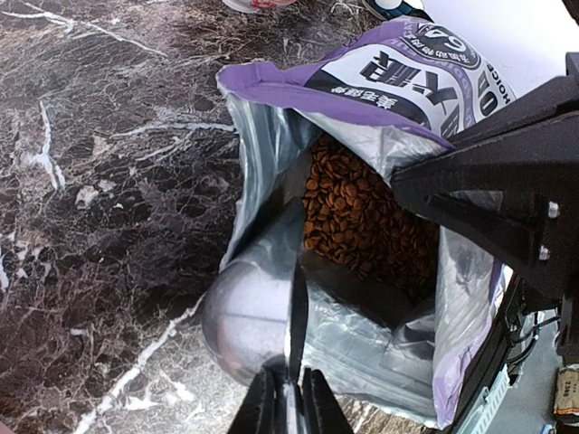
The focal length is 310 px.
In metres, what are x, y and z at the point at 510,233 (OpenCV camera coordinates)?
(0.084, 0.006, 0.093)

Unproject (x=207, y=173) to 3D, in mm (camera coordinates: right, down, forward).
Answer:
(-52, -31, 211)

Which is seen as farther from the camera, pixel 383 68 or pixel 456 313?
pixel 383 68

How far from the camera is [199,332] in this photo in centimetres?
18.0

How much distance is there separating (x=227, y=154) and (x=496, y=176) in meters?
0.183

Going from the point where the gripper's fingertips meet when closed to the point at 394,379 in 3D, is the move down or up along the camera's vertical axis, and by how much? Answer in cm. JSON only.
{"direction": "down", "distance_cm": 3.2}

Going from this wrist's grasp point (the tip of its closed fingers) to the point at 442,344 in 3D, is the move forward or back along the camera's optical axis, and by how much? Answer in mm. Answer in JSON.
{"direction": "forward", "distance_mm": 26}

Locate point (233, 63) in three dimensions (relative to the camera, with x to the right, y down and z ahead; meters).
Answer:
(-0.042, -0.136, 0.248)

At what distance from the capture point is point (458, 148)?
0.091 m

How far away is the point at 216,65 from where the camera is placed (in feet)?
0.785

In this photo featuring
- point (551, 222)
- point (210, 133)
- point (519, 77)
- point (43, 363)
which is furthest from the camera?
point (519, 77)

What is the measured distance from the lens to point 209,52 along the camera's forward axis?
23.9cm

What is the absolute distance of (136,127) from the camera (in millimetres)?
193

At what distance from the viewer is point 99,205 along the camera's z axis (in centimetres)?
17.0

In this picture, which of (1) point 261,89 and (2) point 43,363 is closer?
(1) point 261,89

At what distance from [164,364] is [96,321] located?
4.8 centimetres

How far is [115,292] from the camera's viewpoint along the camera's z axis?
0.531ft

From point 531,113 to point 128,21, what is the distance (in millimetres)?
286

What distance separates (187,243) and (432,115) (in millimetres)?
159

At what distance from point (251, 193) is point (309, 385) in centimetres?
7.4

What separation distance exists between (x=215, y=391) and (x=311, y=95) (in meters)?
0.176

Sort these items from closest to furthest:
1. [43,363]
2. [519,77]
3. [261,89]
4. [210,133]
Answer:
1. [261,89]
2. [43,363]
3. [210,133]
4. [519,77]

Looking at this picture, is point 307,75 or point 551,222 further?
point 307,75

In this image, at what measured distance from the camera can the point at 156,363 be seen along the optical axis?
161mm

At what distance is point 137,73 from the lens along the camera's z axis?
0.665ft

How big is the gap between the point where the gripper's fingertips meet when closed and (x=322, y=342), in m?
0.077

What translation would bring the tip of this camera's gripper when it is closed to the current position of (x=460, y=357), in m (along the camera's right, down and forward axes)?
(0.077, 0.008, 0.021)
